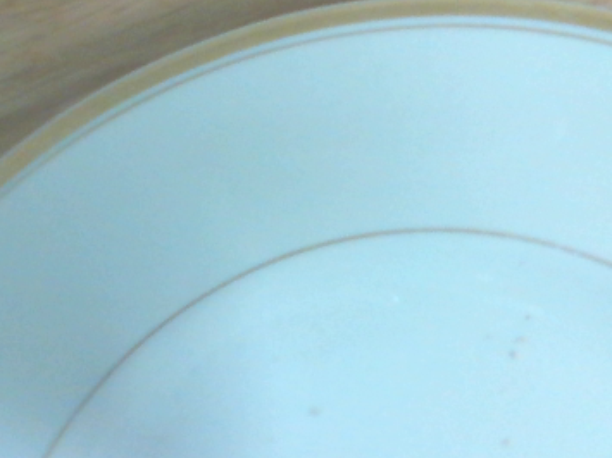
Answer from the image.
Operator: If I'm looking through this camera, how far away is pixel [162, 179]? Tell me briefly.
Robot: About 7.7 in from the camera.
Operator: If I'm looking through this camera, how far away is pixel [193, 326]? Tell me briefly.
Robot: About 8.1 in from the camera.
Operator: If I'm looking through this camera, how far away is pixel [338, 310]? Tell me briefly.
Robot: About 8.2 in from the camera.
Operator: If I'm looking through this camera, how far away is pixel [145, 7]? Tell me briefly.
Robot: About 8.3 in from the camera.
Operator: If I'm looking through this camera, how far away is pixel [190, 214]? Tell me briefly.
Robot: About 7.8 in from the camera.
Operator: If I'm looking through this camera, how far away is pixel [235, 90]? Tell me briefly.
Robot: About 7.7 in from the camera.
